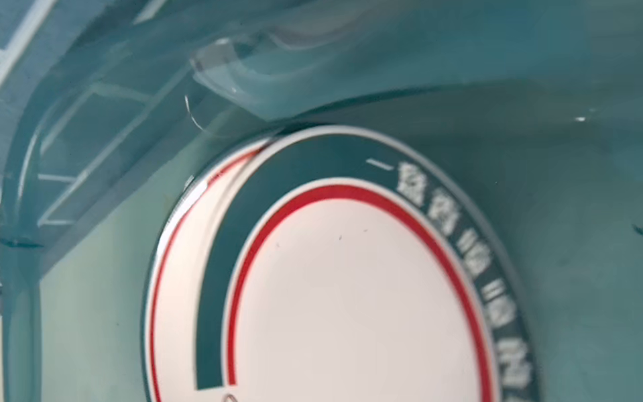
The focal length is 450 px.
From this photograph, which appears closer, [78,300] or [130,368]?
[130,368]

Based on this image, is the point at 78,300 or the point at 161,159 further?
the point at 78,300

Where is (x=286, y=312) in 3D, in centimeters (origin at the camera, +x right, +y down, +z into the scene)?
(-1.7, 5.1, 21.1)

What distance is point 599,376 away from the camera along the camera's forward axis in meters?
0.159

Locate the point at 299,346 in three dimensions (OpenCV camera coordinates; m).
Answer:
(-0.011, 0.066, 0.208)

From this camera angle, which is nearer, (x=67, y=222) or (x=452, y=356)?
(x=452, y=356)

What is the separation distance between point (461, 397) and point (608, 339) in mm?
54

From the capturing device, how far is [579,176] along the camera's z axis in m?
0.167

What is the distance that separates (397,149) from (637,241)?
0.085 metres

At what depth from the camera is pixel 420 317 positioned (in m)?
0.176

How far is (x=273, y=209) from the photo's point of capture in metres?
0.207

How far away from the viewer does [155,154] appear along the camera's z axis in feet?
0.947

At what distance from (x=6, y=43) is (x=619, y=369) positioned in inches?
10.85

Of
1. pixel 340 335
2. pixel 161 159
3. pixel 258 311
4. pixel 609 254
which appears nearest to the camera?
pixel 609 254

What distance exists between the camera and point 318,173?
0.630 feet

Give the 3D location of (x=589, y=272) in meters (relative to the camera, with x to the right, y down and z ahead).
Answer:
(0.095, 0.025, 0.164)

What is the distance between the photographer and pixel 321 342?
0.661 feet

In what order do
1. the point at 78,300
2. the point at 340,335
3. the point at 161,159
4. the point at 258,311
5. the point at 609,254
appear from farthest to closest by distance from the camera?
the point at 78,300, the point at 161,159, the point at 258,311, the point at 340,335, the point at 609,254

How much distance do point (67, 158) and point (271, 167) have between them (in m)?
0.171

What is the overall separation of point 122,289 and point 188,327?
8.8 cm

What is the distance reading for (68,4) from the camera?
201 mm

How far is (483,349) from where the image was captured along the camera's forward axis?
0.526 feet

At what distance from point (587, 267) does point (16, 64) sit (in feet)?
0.847
